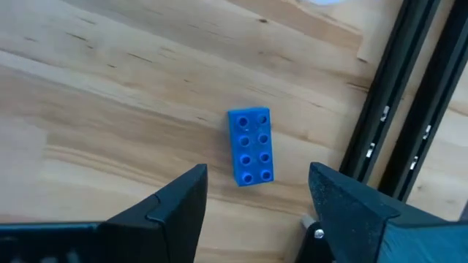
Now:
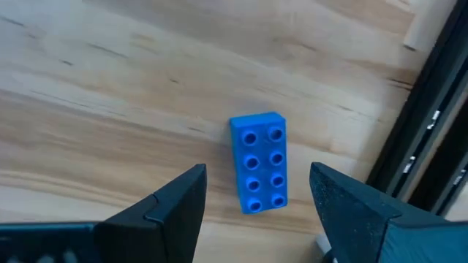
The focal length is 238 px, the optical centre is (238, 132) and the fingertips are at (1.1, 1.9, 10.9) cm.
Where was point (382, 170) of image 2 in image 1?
[350, 156]
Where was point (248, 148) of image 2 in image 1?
[241, 131]
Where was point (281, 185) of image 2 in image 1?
[267, 161]
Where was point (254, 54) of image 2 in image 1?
[246, 62]
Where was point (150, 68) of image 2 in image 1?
[170, 71]
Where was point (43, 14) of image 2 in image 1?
[99, 32]
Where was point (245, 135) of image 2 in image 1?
[239, 122]
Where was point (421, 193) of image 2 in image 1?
[386, 178]
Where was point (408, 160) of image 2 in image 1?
[369, 146]
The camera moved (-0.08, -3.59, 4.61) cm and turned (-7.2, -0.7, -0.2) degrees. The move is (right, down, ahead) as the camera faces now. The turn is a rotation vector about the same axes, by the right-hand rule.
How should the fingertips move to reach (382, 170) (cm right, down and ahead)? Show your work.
In image 1: (350, 156)
Lens distortion: small
With the camera's turn undone = (350, 156) rotated by (7.2, 0.7, 0.2) degrees = (353, 126)
Disparity in y = 126 - 170 = -44 px
Pixels from centre = 126 - 132 = -6 px
Depth = (focal length * move down - pixels from centre * move ahead) / disparity = (238 * (-3.59) - (-6) * 4.61) / (-44) = (-854.42 - (-27.66)) / (-44) = -826.76 / (-44) = 18.8 cm
Right of the camera ≈ 11.5 cm
Down from the camera ≈ 3.1 cm
From the fingertips = (right, down, depth) - fingertips = (11.5, 3.1, 18.8) - (1.1, 1.9, 10.9) = (10.4, 1.2, 7.9) cm
Would the fingertips close on that exact spot? no
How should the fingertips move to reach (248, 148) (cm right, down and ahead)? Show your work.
In image 1: (241, 131)
Lens distortion: small
With the camera's turn undone = (241, 131) rotated by (7.2, 0.7, 0.2) degrees = (244, 101)
Disparity in y = 101 - 148 = -47 px
Pixels from centre = 101 - 132 = -31 px
Depth = (focal length * move down - pixels from centre * move ahead) / disparity = (238 * (-3.59) - (-31) * 4.61) / (-47) = (-854.42 - (-142.91)) / (-47) = -711.51 / (-47) = 15.1 cm
Right of the camera = (x - centre x) * depth / focal length = (248 - 238) * 15.1 / 238 = 0.6 cm
Down from the camera = (y - centre y) * depth / focal length = (148 - 132) * 15.1 / 238 = 1.0 cm
From the fingertips = (right, down, depth) - fingertips = (0.6, 1.0, 15.1) - (1.1, 1.9, 10.9) = (-0.5, -0.9, 4.2) cm
Would the fingertips close on that exact spot? no
